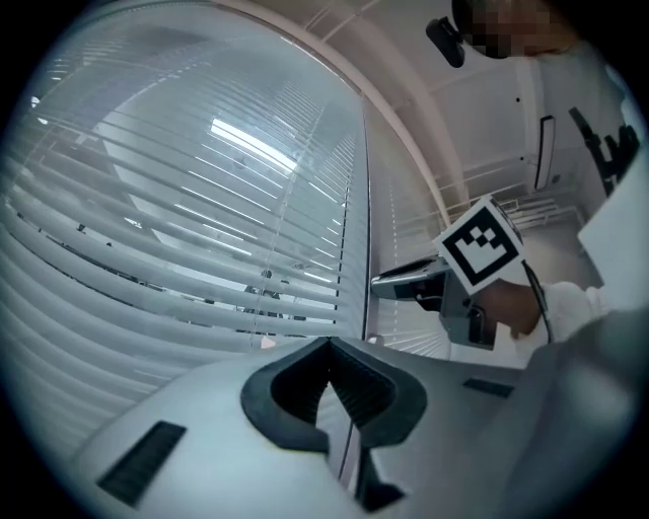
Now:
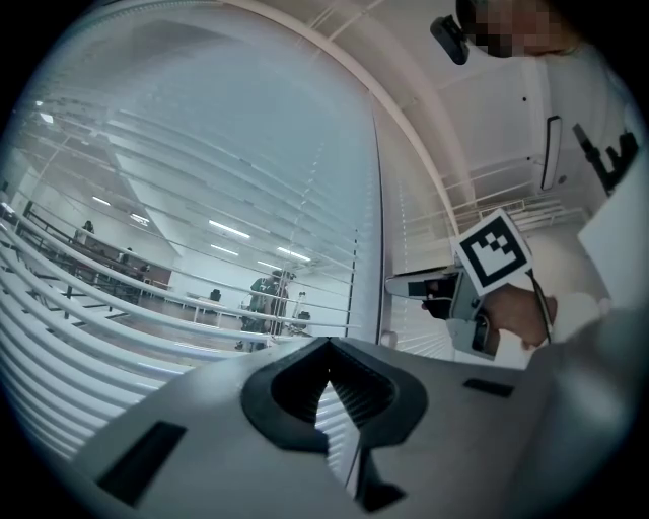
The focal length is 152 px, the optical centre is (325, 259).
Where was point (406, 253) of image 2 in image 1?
[396, 254]
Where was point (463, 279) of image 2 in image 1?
[451, 278]
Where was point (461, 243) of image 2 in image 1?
[444, 241]
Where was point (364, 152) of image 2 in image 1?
[354, 153]
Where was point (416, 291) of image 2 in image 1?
[403, 293]
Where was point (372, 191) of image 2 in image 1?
[361, 192]
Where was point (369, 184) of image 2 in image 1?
[358, 186]
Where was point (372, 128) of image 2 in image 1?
[364, 129]
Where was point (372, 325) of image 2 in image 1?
[358, 329]
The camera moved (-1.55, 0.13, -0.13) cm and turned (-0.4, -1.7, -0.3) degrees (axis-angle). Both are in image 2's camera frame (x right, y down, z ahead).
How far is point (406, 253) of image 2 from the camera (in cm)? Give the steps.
In image 1: (396, 254)
Lens distortion: small
With the camera's turn undone = (396, 254) rotated by (0.4, 1.7, 0.3) degrees = (402, 253)
Disparity in x = 402 - 406 = -4 px, too small to triangulate
Depth ≈ 42.7 cm
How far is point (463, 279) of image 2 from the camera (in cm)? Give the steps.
In image 1: (451, 278)
Lens distortion: too large to triangulate
Depth ≈ 12.1 cm
